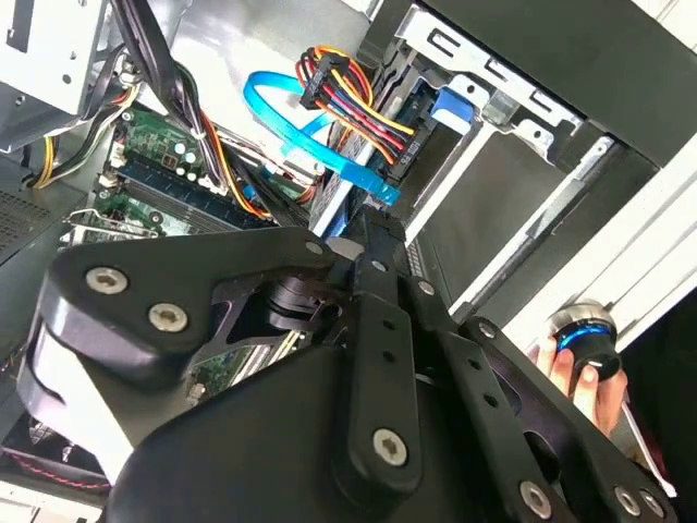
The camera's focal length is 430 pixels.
Q: I'm checking: pixel <207, 78> further than 140 mm from the camera?
A: Yes
Q: Work out how far pixel <90, 300> is from pixel <207, 78>. Answer in a sentence.
A: Going straight from pixel <90, 300> to pixel <207, 78> covers 299 mm.
Q: Please report the distance between the lens and pixel <135, 394>. Answer in a sentence.
A: The range from the camera to pixel <135, 394> is 66 mm.
Q: In this picture, how far from the camera is pixel <349, 375>? Answer in a sentence.
A: From the lens, pixel <349, 375> is about 75 mm away.
